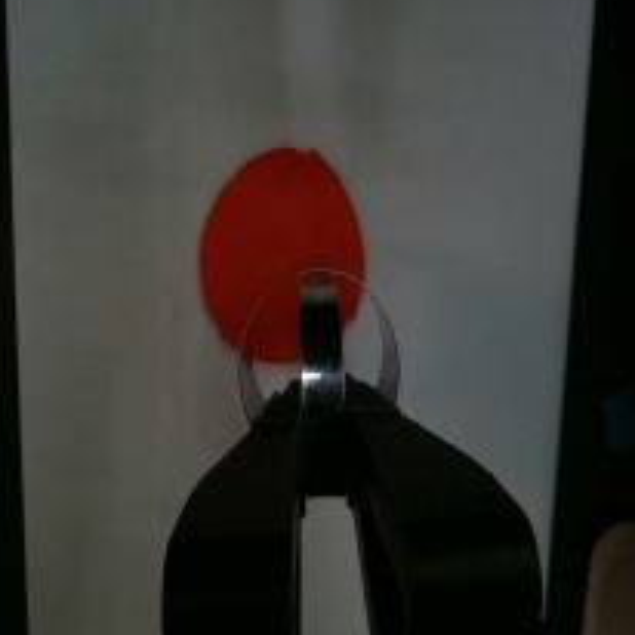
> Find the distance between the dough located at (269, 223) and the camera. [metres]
0.235 m.
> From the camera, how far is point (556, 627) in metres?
0.261 m.
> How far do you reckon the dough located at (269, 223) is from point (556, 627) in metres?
0.224 m.
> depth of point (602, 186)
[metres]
0.237 m.
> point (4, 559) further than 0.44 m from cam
No.
